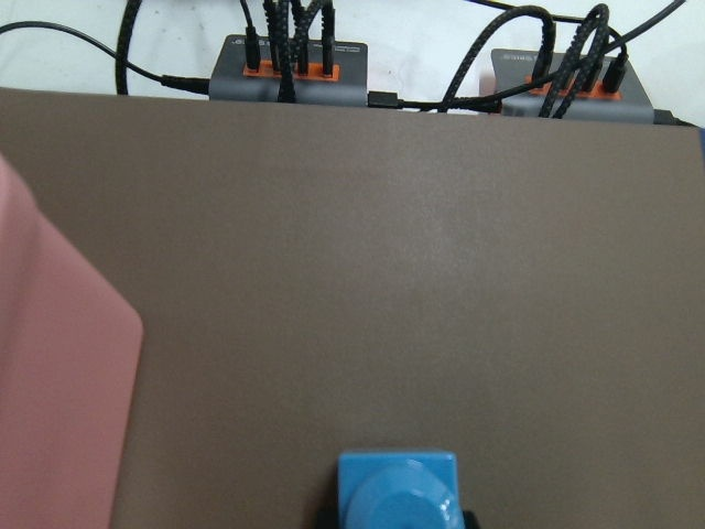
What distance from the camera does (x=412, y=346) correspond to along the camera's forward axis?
0.616ft

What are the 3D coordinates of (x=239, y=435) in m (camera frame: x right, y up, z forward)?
(-0.039, -0.059, 0.175)

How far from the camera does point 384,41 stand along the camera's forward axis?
0.359 meters

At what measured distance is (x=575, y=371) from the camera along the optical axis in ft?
0.616

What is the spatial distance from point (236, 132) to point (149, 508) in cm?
14.3

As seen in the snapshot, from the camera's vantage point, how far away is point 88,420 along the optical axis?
0.450 ft

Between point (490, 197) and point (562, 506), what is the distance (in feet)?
0.381

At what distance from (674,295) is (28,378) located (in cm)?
21.5

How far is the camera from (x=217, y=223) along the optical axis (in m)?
0.199

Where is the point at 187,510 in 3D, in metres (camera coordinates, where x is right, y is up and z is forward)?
(-0.054, -0.081, 0.167)

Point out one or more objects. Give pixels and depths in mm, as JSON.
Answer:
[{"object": "tiny light-blue cube", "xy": [397, 496], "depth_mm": 144}]

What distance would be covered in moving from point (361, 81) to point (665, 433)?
9.41 inches

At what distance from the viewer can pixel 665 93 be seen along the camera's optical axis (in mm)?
357

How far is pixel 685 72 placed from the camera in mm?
364

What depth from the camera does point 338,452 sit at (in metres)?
0.175

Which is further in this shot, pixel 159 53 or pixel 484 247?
pixel 159 53

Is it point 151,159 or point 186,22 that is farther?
point 186,22
